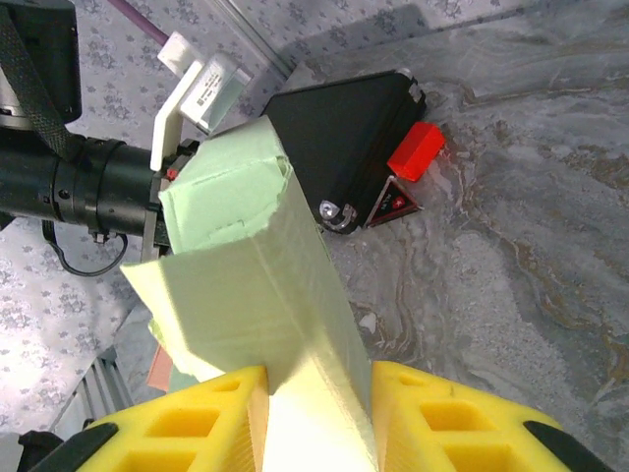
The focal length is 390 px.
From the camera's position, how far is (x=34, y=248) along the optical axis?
66.1 centimetres

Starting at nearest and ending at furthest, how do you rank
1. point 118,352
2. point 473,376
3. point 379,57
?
1. point 473,376
2. point 379,57
3. point 118,352

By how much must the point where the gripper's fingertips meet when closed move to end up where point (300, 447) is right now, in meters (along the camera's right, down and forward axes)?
(-0.005, 0.022, 0.011)

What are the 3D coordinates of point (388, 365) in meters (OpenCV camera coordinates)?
(0.017, 0.029, 0.087)

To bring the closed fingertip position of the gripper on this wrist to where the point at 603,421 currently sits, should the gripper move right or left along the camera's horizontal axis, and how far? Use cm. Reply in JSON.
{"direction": "right", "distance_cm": 17.5}

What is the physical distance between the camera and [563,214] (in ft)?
1.018

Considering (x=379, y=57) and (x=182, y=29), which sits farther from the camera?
(x=182, y=29)

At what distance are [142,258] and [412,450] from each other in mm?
194

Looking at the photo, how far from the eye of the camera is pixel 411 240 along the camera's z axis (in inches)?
15.69

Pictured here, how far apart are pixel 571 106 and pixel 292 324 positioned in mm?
392

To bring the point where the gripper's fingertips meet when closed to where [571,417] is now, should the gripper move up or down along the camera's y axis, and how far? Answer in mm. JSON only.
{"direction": "down", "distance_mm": 81}

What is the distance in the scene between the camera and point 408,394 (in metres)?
0.073

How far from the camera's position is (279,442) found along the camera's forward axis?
0.104 meters

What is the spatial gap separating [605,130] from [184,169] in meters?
0.353

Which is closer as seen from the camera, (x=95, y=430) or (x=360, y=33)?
(x=95, y=430)

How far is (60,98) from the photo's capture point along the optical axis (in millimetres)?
204

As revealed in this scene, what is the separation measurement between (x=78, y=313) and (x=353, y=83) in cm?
64.8

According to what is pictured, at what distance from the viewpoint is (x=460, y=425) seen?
7.2 cm

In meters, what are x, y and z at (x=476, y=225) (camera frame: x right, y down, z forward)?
(0.150, -0.010, 0.357)

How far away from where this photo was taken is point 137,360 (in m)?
0.649

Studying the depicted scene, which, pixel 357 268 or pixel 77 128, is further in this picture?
pixel 77 128

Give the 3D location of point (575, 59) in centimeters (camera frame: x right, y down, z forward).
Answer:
(25.8, -17.6, 37.8)

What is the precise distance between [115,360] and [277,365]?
790 millimetres

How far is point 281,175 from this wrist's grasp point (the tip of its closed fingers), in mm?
55

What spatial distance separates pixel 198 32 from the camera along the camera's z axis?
0.751m

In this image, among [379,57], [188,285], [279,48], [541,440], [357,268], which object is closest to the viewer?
[541,440]

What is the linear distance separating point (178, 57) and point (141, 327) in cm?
60.7
